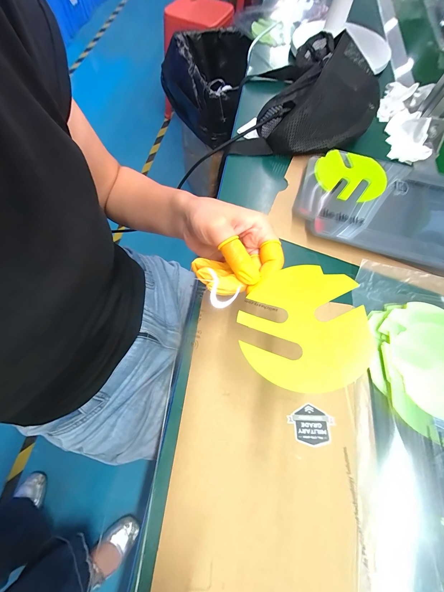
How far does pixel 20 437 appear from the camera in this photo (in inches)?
33.12

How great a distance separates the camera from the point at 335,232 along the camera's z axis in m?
0.309

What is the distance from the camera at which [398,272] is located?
288 mm

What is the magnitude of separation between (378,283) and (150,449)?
1.341 feet

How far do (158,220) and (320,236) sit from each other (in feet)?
0.672

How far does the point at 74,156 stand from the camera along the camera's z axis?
207 mm

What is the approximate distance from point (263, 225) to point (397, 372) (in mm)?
202

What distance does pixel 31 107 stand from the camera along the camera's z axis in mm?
175

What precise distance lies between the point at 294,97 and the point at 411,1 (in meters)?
0.976

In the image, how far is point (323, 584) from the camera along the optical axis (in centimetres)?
18.9

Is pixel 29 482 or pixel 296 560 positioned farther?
pixel 29 482

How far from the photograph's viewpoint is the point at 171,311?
1.435 ft

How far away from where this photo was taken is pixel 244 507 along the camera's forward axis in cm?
20.9

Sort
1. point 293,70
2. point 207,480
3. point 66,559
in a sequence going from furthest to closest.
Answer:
point 66,559 → point 293,70 → point 207,480

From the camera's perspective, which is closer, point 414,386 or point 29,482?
point 414,386

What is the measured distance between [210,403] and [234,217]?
179 mm

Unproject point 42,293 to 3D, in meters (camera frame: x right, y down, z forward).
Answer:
(-0.140, -0.002, 0.189)

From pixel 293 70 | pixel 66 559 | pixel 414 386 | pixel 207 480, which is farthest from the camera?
pixel 66 559

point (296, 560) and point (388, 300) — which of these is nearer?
point (296, 560)

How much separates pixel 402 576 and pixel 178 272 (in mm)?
475

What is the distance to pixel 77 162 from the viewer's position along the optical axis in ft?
0.685

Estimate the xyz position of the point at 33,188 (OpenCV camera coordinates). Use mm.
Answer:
(-137, -78, 176)

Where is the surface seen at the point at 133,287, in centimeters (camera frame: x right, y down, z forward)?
(-12.9, -1.3, 35.3)
